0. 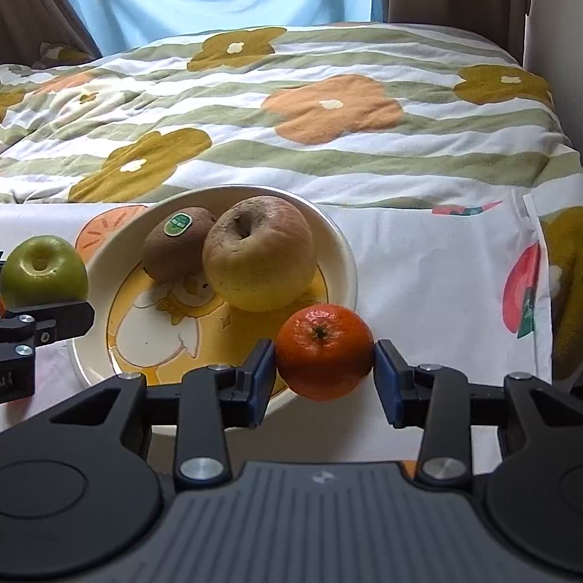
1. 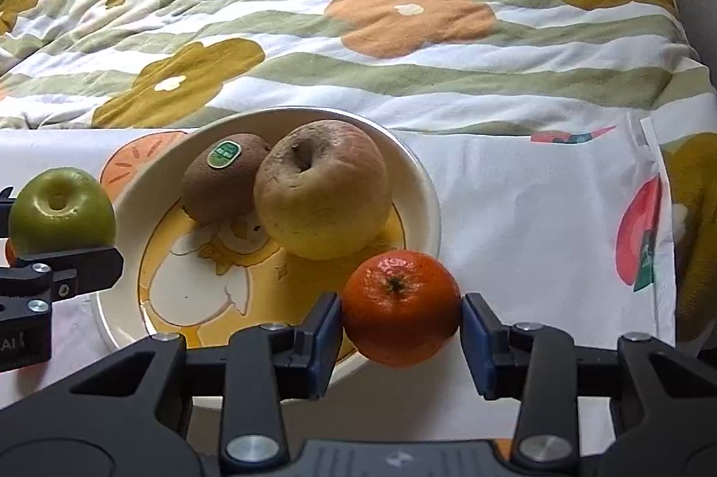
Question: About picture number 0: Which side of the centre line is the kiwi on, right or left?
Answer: Left.

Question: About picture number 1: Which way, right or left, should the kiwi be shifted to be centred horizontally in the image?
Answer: Right.

